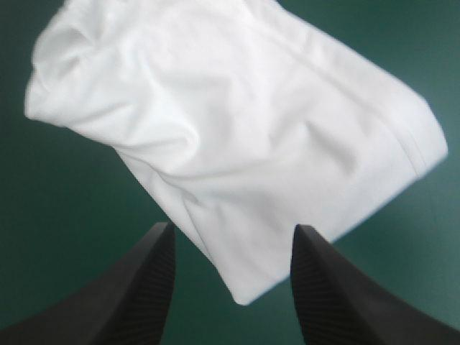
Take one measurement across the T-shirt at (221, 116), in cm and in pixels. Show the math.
Actual size ≈ 17.2 cm
Opposite edges: (151, 196), (305, 22)
Size in the image = √((305 - 151)² + (196 - 22)²) = 232 px
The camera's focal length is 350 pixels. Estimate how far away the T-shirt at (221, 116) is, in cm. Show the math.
Depth = focal length · actual size / size in the image = 350 · 17.2 / 232 = 25.9 cm
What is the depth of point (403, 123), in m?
0.220
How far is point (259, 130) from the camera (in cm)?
25.1
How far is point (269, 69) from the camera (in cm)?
25.7
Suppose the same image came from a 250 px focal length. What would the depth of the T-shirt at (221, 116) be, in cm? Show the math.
Depth = focal length · actual size / size in the image = 250 · 17.2 / 232 = 18.5 cm
